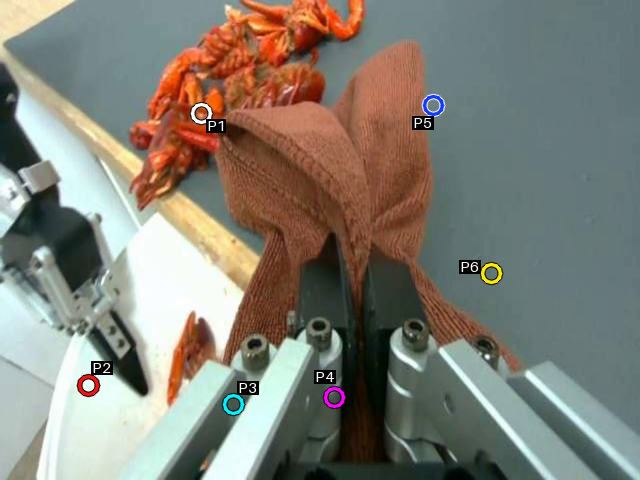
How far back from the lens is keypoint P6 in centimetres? About 16.3 cm.
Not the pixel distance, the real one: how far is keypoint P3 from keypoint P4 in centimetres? About 2.6 cm.
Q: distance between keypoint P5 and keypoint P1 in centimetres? About 15.8 cm.
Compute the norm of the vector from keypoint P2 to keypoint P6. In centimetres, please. About 27.3 cm.
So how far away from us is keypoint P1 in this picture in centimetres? About 21.7 cm.
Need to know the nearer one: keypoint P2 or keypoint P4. Keypoint P4.
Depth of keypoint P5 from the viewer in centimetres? About 22.3 cm.
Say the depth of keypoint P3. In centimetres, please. About 7.7 cm.
